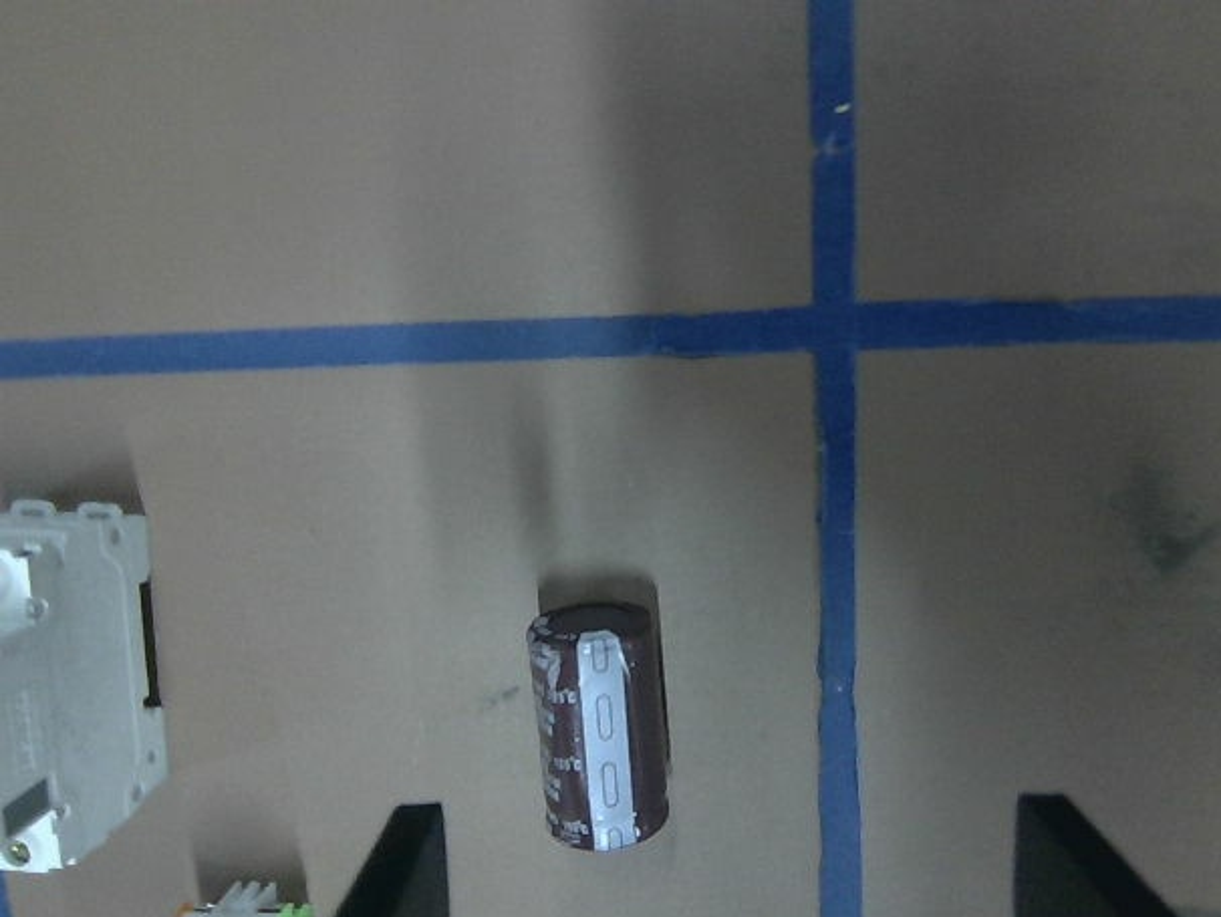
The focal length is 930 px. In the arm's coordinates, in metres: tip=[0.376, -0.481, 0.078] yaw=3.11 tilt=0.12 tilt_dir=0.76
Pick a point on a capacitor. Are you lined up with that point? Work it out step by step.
Capacitor: pixel (599, 726)
Where the gripper would land: (724, 659)
Error right in the image ≈ -0.028 m
Error up in the image ≈ -0.005 m
Image right, in the arm's axes = (cos(yaw), sin(yaw)) = (cos(3.11), sin(3.11)) = (-1.000, 0.032)
Image up, in the arm's axes = (-sin(yaw), cos(yaw)) = (-0.032, -1.000)
Move = error right × image right + error up × image up = -0.028 × (-1.000, 0.032) + (-0.005) × (-0.032, -1.000) = (0.028, 0.004) m
Target = tip + move = (0.376, -0.481) + (0.028, 0.004) = (0.404, -0.477) m
Distance to move = √(0.028² + 0.004²) = 0.028 m
Lined up (within 0.02 m)? 0.028 ≥ 0.02, so no
